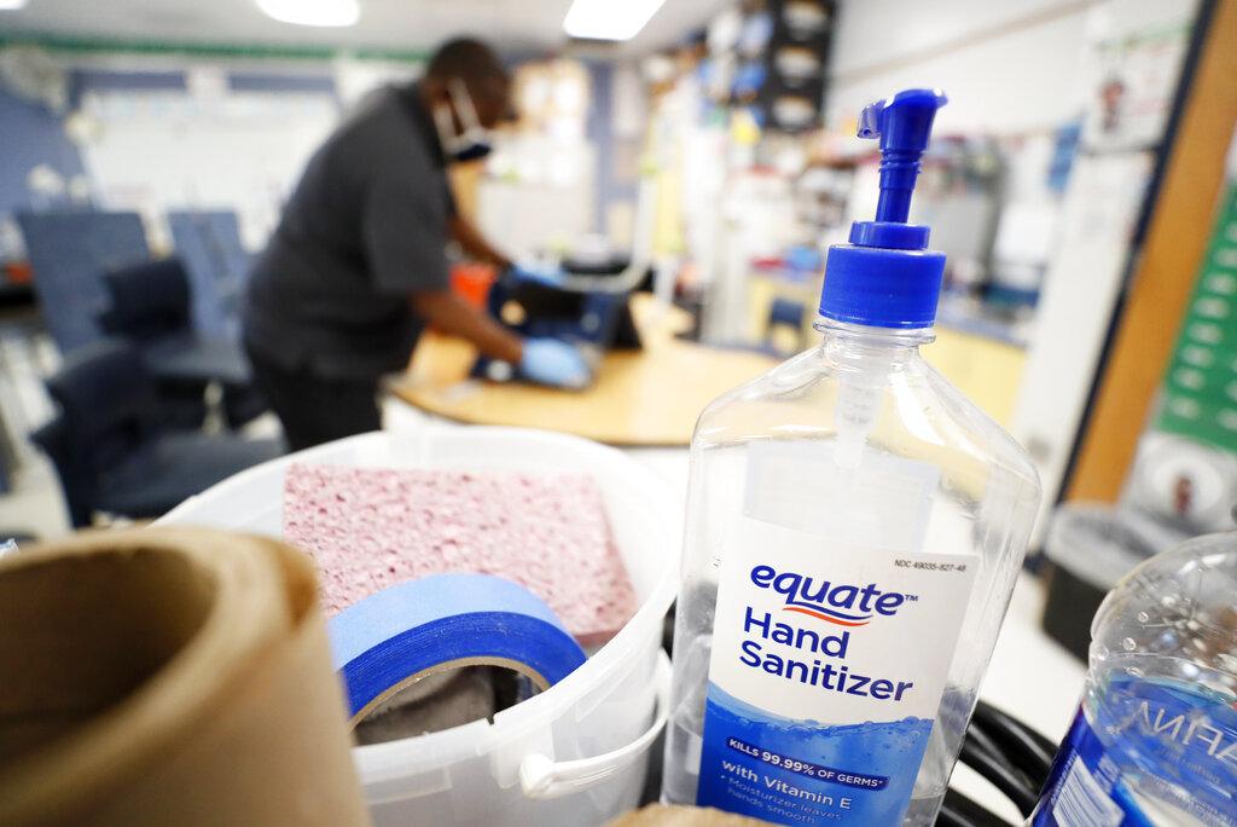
Am I right that the pump nozzle is wider than 40 millimetres?
no

So how far away from us is the pink sponge in this picture? No need to be exact.
about 322 millimetres

What's the z-distance of the blue pump dispenser from the camera? No need to be exact.
about 231 millimetres

Need depth of the pump nozzle from the camera. No need to be exact.
about 222 millimetres

